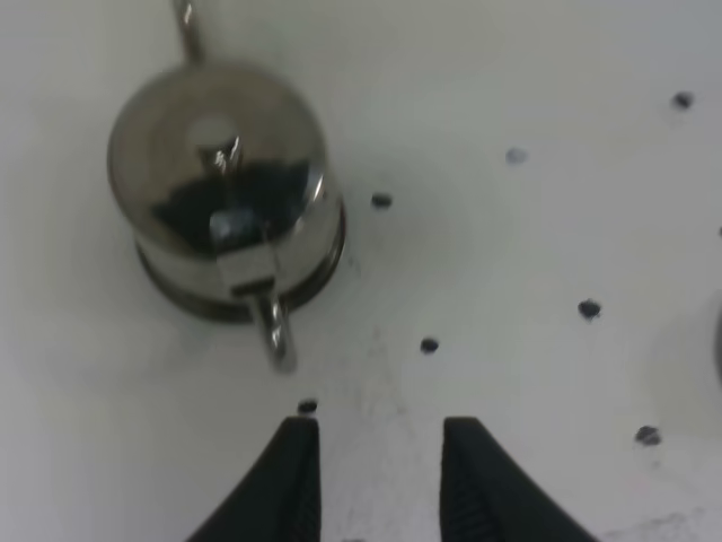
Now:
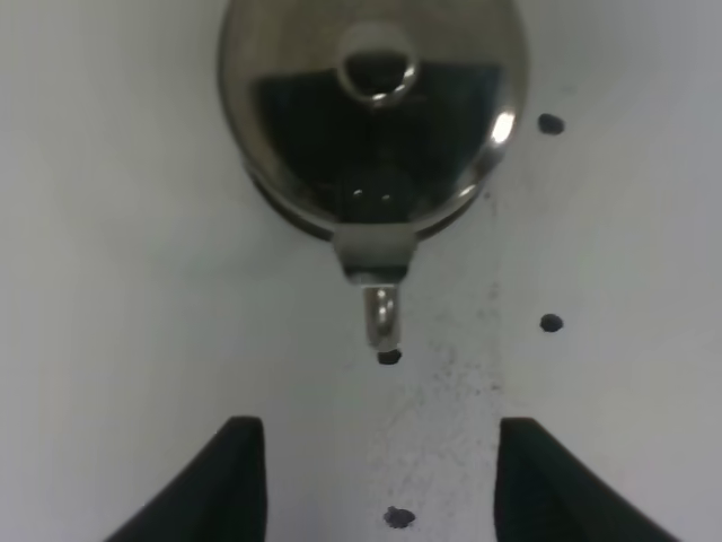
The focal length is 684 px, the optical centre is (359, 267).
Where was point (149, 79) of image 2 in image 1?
[67, 243]
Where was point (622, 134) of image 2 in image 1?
[434, 196]
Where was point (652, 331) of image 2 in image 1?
[505, 330]
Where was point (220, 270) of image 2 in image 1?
[152, 375]
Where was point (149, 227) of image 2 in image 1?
[86, 356]
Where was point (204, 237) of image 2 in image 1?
[133, 352]
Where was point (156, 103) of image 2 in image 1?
[76, 259]
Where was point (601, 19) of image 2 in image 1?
[394, 124]
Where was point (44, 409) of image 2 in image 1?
out of view
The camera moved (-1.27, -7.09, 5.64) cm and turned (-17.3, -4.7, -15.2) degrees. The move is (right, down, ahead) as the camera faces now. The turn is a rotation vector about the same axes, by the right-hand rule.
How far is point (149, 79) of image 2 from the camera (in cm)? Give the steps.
Match in image 1: (67, 243)
Lens distortion: small
Without the rotation = (67, 243) rotated by (17.3, 4.7, 15.2) degrees = (157, -40)
Shift in y = -40 - 79 = -119 px
Pixels from centre = -40 - 267 = -307 px
Depth = (focal length × move down - pixels from centre × move ahead) / shift = (684 × (-7.09) - (-307) × 5.64) / (-119) = (-4849.56 - (-1731.48)) / (-119) = -3118.08 / (-119) = 26.2 cm
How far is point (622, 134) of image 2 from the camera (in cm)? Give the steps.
Match in image 1: (434, 196)
Lens distortion: small
Without the rotation = (434, 196) rotated by (17.3, 4.7, 15.2) degrees = (546, 7)
Shift in y = 7 - 134 = -127 px
Pixels from centre = 7 - 267 = -260 px
Depth = (focal length × move down - pixels from centre × move ahead) / shift = (684 × (-7.09) - (-260) × 5.64) / (-127) = (-4849.56 - (-1466.4)) / (-127) = -3383.16 / (-127) = 26.6 cm
